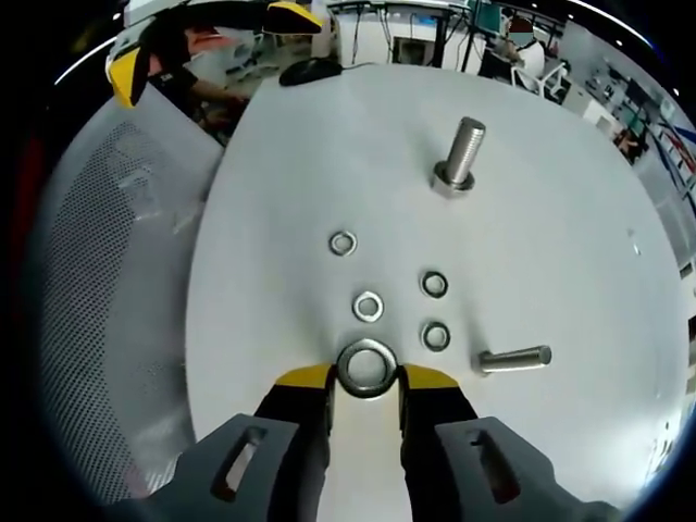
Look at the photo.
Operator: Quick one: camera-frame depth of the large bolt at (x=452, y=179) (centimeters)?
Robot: 15.7 cm.
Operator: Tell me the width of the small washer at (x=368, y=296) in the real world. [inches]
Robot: 0.7 in.
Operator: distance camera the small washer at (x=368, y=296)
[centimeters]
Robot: 14.0 cm.
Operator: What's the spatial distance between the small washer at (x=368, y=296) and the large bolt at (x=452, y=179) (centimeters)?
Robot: 10.8 cm.
